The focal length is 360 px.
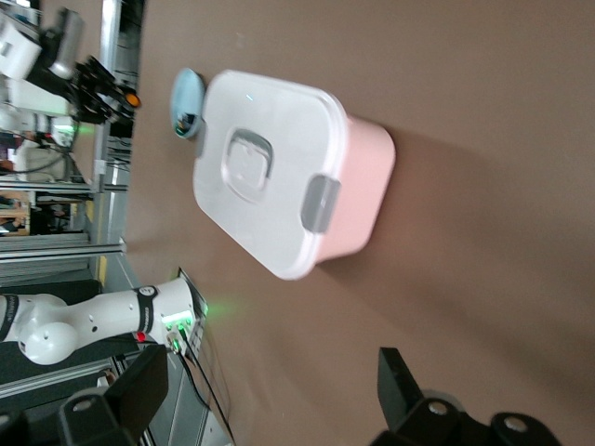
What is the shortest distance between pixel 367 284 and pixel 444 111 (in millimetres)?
264

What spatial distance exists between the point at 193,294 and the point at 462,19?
88.0 cm

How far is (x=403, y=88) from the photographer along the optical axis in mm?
487

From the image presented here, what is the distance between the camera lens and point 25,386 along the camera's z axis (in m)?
1.52

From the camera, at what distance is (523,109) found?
37.8 centimetres

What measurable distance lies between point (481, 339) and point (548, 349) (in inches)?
2.68

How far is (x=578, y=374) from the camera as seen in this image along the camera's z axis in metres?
0.35

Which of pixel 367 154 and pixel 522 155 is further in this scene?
pixel 367 154

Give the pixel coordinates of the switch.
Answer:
[133, 98]

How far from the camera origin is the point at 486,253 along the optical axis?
0.41 meters

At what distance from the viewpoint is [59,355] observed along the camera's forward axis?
77.1cm

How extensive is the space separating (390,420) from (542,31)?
41.6cm

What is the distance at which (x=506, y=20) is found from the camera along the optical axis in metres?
0.39

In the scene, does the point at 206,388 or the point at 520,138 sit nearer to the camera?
the point at 520,138

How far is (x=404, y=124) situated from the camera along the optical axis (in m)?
0.49

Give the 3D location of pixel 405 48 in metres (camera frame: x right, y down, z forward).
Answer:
(0.143, -0.237, 0.482)

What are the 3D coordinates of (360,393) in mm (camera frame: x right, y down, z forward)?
(94, 264, 559)

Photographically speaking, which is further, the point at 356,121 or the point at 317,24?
the point at 317,24
